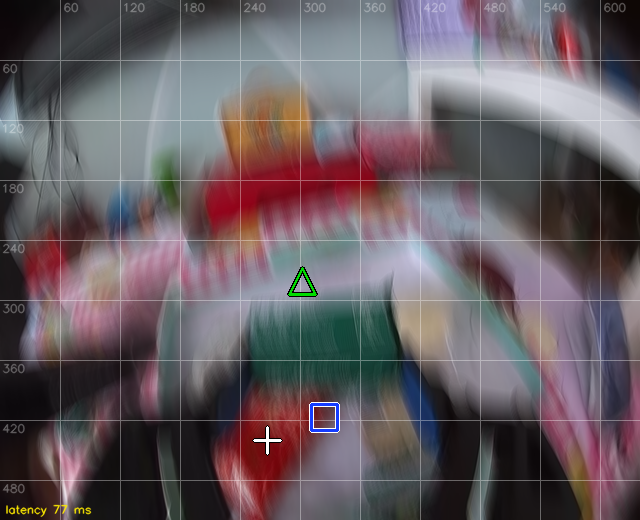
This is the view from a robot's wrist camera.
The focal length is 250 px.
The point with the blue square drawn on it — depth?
Depth: 6.5 inches.

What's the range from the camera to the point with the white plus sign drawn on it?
Roughly 5.8 inches.

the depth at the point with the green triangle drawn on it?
Roughly 10.6 inches from the viewpoint.

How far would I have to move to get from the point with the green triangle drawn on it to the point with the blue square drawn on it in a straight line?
Looks like 5.8 inches.

